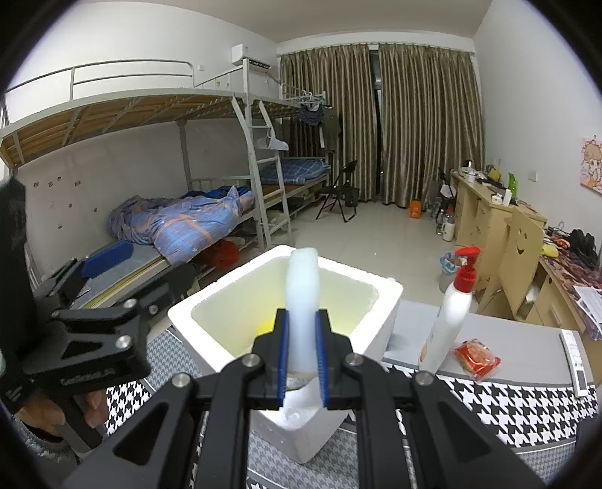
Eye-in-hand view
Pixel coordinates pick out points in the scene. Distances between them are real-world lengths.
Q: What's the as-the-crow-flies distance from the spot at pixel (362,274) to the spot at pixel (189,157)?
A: 2.7 m.
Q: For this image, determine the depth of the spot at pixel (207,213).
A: 1.4 m.
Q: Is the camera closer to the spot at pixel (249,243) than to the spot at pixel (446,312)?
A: No.
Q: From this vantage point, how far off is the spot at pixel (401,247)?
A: 2.2 m.
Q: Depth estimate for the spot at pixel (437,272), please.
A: 1.8 m.
